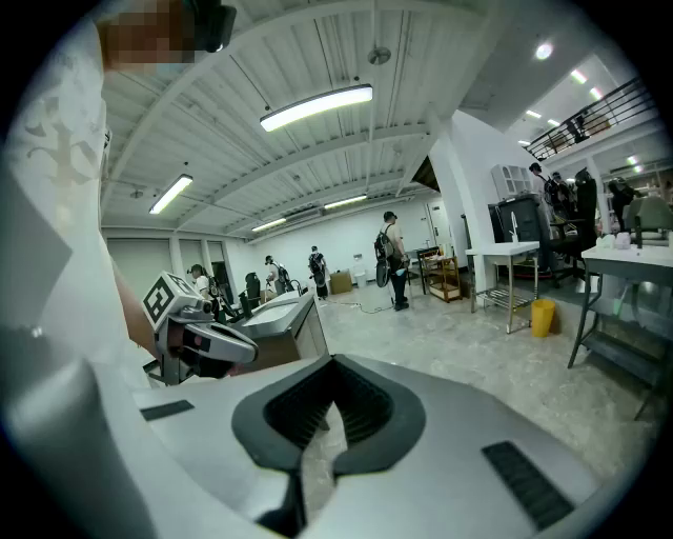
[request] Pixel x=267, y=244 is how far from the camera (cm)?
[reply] 451.1cm.
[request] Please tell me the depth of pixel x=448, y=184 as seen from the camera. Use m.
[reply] About 2.294m.
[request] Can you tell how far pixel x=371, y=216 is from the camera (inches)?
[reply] Around 169.4in.
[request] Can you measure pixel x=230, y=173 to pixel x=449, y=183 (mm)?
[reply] Somewhere around 3965mm.
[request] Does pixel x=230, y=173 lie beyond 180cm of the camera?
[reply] Yes.
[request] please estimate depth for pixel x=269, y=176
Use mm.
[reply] 2499mm.
